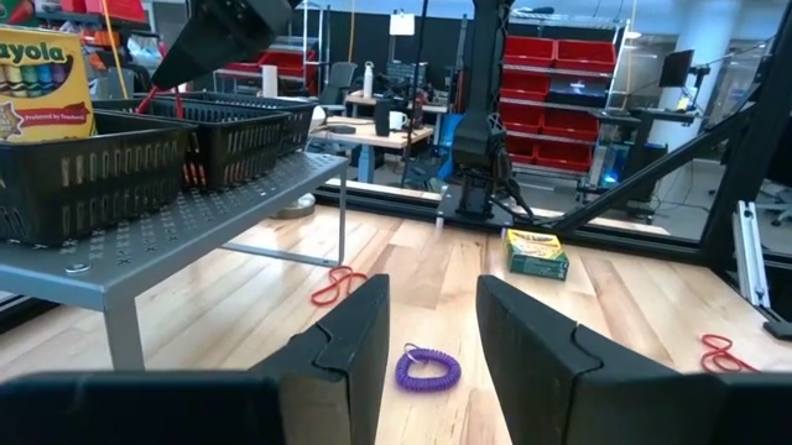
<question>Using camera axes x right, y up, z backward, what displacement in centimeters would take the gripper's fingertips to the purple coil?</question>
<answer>(0.1, -10.6, -20.6)</answer>
